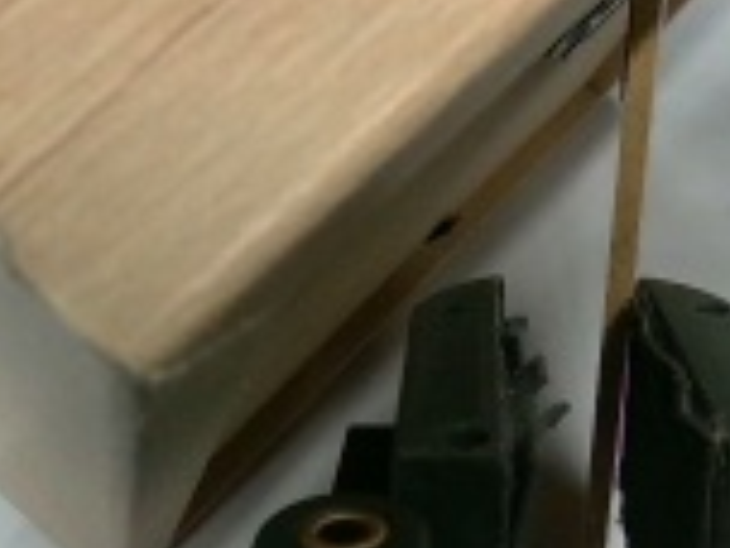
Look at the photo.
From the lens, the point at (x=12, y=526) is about 153 mm away.
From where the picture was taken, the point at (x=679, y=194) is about 178 mm away.
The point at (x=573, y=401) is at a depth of 156 mm.
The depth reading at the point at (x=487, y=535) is 74 mm.
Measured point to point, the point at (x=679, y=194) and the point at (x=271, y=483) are 85 mm apart.
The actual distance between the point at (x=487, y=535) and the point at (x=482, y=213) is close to 107 mm.
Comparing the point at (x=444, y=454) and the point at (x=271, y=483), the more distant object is the point at (x=271, y=483).
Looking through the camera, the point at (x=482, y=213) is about 176 mm away.
